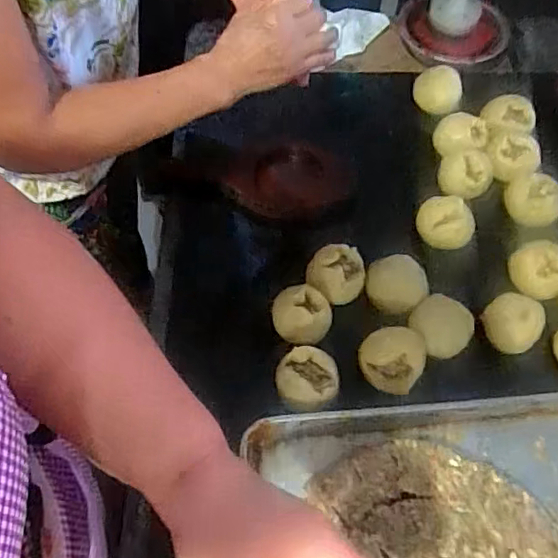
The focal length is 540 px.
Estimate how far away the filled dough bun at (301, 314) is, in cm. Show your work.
Opposite edges: (271, 314), (332, 314)
Physical size ≈ 7.5 cm
Size in pixels = 332 − 271 = 61 px
Depth = focal length × physical size / size in pixels = 540 × 7.5 / 61 = 66.4 cm
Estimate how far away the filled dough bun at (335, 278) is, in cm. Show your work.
Opposite edges: (335, 243), (335, 306)
Physical size ≈ 8.1 cm
Size in pixels = 306 − 243 = 63 px
Depth = focal length × physical size / size in pixels = 540 × 8.1 / 63 = 69.4 cm
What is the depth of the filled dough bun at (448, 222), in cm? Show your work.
Opposite edges: (415, 222), (475, 222)
Physical size ≈ 8.2 cm
Size in pixels = 475 − 415 = 60 px
Depth = focal length × physical size / size in pixels = 540 × 8.2 / 60 = 73.8 cm
